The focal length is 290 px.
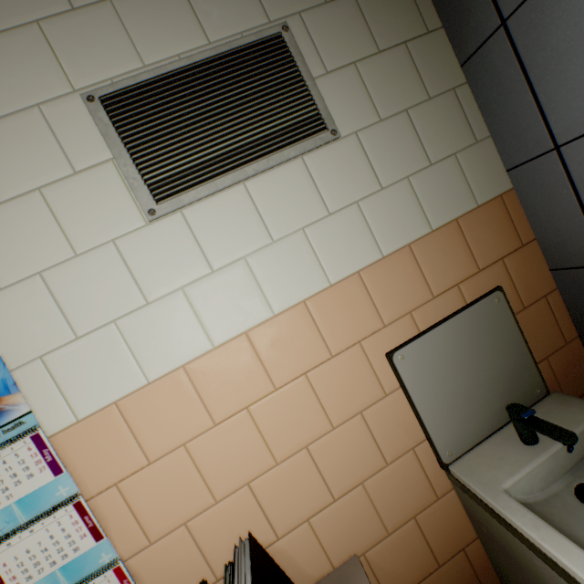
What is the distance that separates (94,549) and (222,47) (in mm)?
1798

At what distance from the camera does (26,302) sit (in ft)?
3.15

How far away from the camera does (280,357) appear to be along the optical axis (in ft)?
3.63

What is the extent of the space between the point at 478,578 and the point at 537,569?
506 mm

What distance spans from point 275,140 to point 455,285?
947mm

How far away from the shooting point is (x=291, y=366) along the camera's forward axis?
1.11 meters

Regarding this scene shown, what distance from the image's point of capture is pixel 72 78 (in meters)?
0.99

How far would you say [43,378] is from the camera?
0.97 metres

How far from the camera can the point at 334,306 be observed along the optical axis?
115cm

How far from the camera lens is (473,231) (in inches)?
49.7

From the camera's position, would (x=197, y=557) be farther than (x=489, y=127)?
No

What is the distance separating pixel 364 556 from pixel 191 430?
33.8 inches

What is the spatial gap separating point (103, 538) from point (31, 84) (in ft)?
5.01

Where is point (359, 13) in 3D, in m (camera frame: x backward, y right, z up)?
(-1.18, 0.27, 1.13)

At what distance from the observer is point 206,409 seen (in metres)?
1.06

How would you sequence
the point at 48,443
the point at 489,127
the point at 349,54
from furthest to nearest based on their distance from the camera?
the point at 489,127
the point at 349,54
the point at 48,443

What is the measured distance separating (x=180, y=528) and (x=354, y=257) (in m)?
1.18

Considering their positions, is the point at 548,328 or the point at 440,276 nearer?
the point at 440,276

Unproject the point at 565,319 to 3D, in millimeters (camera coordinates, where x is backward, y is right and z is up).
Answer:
(-1343, 1257, -128)

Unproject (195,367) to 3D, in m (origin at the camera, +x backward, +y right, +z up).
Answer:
(-1.05, -0.35, -0.27)

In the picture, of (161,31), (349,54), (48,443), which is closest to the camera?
(48,443)

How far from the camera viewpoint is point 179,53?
1054 millimetres

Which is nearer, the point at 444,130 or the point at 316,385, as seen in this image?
the point at 316,385
